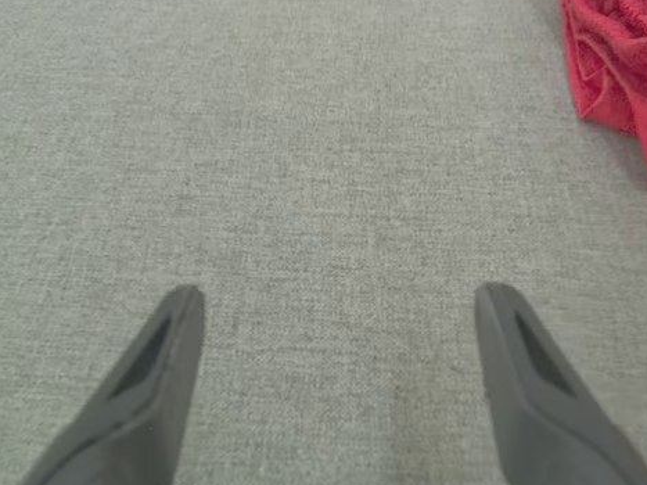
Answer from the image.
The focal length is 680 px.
* **the spot at (462,341) depth:** 16.2 centimetres
* **measured depth of the spot at (446,395):** 15.2 centimetres
* **the spot at (420,420) vs the spot at (349,168) nearer:** the spot at (420,420)
* **the spot at (395,114) z distance from camera:** 21.9 centimetres
* **measured distance the spot at (462,341) to the spot at (356,200):** 5.3 centimetres
* **the spot at (356,200) depth value:** 19.2 centimetres
* **the spot at (589,107) depth value:** 21.5 centimetres
